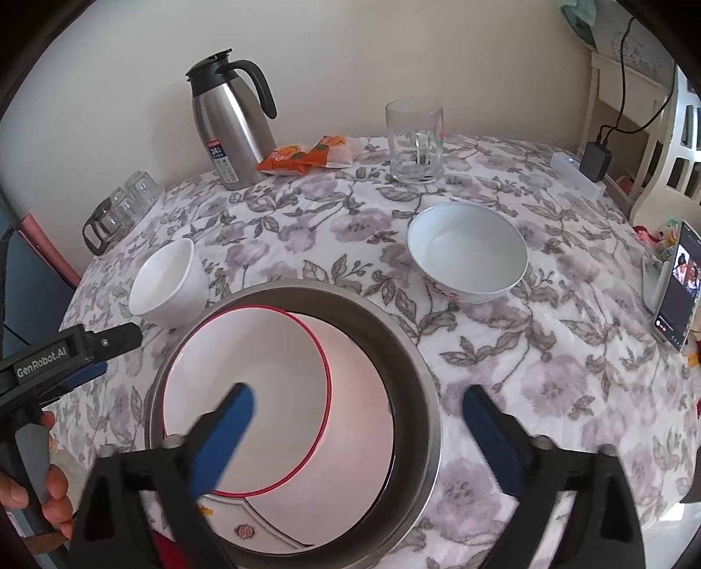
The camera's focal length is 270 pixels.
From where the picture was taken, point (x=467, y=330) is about 232 millimeters away.
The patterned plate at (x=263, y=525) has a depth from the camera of 133 millimeters.
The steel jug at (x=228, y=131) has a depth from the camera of 347 millimeters.
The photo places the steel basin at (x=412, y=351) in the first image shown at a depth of 172 millimeters.
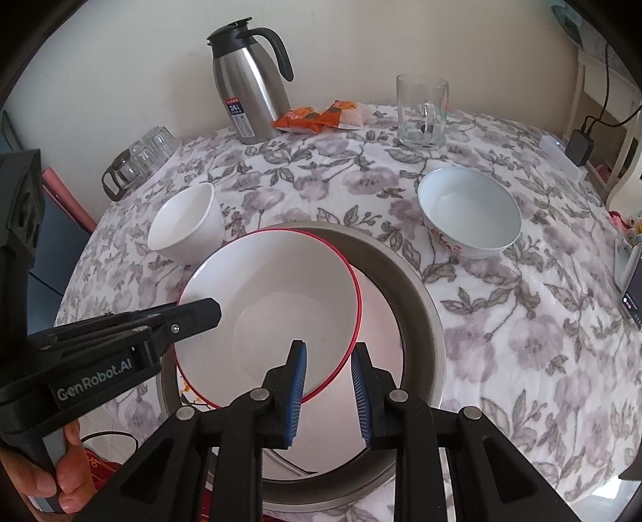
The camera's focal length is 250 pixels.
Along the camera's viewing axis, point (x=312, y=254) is 153 millimeters out.
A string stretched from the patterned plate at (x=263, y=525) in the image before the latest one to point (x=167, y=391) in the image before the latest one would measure 129 millimeters.
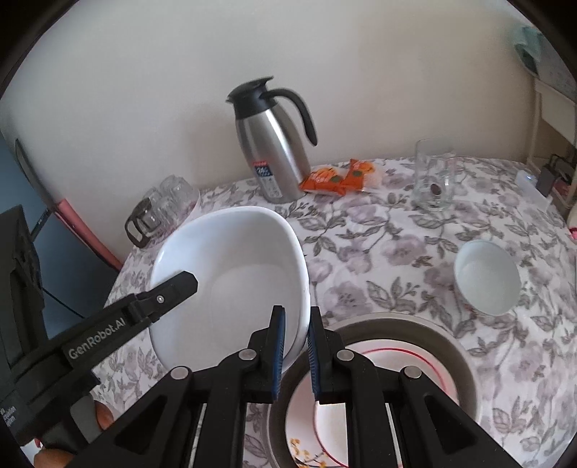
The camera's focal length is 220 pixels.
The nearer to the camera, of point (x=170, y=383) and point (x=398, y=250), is point (x=170, y=383).
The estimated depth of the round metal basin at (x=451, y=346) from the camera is 174 millimeters.
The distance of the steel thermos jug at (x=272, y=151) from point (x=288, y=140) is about 39 millimeters.
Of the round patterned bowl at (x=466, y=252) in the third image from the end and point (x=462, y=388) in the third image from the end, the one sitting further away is the round patterned bowl at (x=466, y=252) in the third image from the end.
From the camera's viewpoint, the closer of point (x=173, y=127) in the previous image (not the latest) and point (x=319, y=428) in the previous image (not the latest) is point (x=319, y=428) in the previous image (not the latest).
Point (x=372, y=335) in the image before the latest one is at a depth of 164 millimeters.
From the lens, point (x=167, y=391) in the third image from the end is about 173 millimeters away.
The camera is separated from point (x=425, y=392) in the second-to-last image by 134 millimeters.
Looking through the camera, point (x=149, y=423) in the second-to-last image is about 209 millimeters away.
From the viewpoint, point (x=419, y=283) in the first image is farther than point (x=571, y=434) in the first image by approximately 108 millimeters.
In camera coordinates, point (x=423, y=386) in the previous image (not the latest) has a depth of 137 millimeters.
